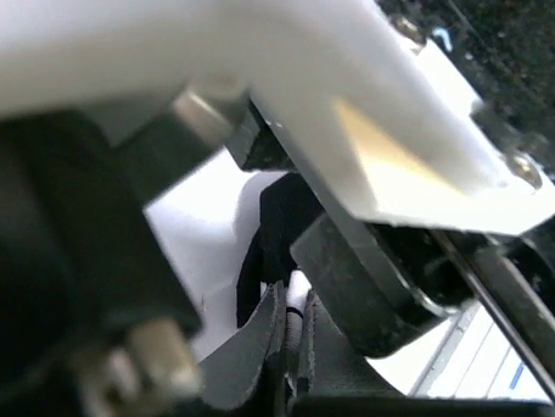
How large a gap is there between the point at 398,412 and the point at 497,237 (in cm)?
2.6

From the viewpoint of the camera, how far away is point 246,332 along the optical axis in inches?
3.93

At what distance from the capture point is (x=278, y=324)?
0.343ft

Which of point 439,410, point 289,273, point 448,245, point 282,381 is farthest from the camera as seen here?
point 289,273

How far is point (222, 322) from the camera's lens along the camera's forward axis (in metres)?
0.155

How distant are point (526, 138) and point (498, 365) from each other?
0.260 meters

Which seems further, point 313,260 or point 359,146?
point 313,260

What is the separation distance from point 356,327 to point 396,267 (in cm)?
1.3

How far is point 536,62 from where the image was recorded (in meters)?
0.060

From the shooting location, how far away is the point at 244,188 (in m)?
0.162

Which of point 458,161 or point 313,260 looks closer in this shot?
point 458,161

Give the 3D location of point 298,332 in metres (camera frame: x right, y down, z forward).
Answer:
(0.005, 0.027, 0.101)

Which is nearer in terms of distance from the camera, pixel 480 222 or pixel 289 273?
pixel 480 222

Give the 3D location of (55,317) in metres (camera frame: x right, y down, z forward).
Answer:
(-0.016, 0.008, 0.035)

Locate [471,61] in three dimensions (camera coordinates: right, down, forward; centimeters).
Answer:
(2.5, -1.9, 6.0)

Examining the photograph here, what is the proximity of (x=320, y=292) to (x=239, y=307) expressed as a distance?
94mm

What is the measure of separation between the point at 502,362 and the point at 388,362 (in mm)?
109

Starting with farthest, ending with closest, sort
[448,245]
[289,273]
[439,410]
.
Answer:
[289,273] → [448,245] → [439,410]

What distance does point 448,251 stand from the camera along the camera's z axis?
5.5 cm

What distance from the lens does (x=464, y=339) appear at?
0.248 m

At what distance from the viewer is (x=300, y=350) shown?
0.298 ft

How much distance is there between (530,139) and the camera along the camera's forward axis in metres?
0.055

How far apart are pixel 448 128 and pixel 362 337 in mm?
33
